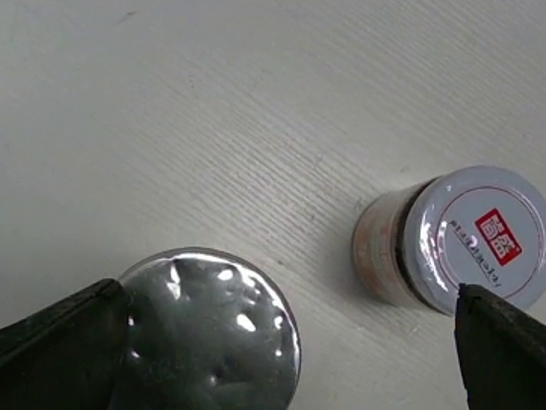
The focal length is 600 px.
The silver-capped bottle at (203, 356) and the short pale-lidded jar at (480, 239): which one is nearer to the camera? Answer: The silver-capped bottle.
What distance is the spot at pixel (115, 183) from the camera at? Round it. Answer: 0.30 metres.
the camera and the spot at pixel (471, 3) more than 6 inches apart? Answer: Yes.
